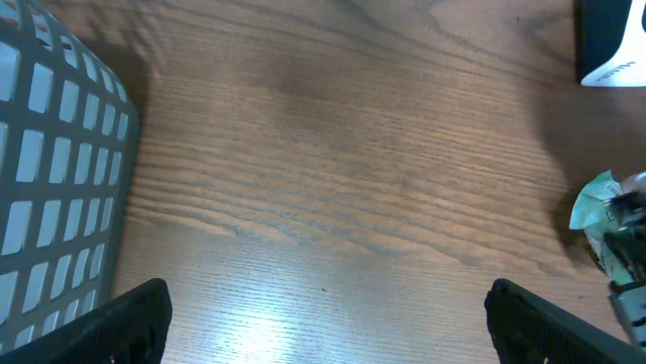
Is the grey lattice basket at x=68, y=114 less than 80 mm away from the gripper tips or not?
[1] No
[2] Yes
[1]
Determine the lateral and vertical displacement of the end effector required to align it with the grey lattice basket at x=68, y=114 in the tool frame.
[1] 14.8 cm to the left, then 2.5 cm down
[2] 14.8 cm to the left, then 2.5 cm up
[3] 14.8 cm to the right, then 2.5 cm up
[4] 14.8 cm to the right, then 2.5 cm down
[2]
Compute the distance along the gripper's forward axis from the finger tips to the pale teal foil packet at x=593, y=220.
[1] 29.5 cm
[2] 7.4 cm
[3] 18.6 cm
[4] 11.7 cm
[3]
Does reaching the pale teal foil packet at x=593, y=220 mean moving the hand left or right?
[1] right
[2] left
[1]
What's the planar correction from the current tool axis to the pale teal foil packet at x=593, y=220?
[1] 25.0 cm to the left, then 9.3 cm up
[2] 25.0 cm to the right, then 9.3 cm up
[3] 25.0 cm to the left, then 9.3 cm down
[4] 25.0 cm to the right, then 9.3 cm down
[4]
